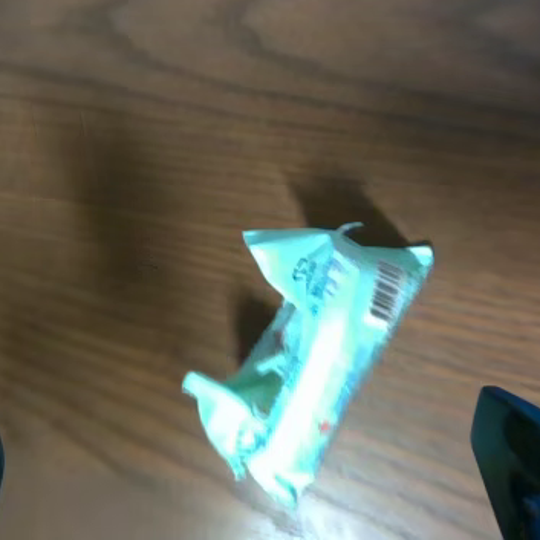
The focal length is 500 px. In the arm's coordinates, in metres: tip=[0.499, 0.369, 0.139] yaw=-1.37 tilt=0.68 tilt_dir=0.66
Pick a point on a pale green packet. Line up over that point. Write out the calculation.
Pale green packet: pixel (346, 285)
Spot straight below the gripper: (314, 395)
Error right in the picture ≈ 0.015 m
Error up in the picture ≈ 0.042 m
Picture right, in the arm's axes = (cos(yaw), sin(yaw)) = (cos(-1.37), sin(-1.37)) = (0.199, -0.980)
Picture up, in the arm's axes = (-sin(yaw), cos(yaw)) = (0.980, 0.199)
Move = error right × picture right + error up × picture up = 0.015 × (0.199, -0.980) + 0.042 × (0.980, 0.199) = (0.044, -0.006) m
Target = tip + move = (0.499, 0.369) + (0.044, -0.006) = (0.543, 0.363) m
Distance to move = √(0.044² + (-0.006)²) = 0.044 m
Lined up before moving (within 0.02 m)? 0.044 ≥ 0.02, so no
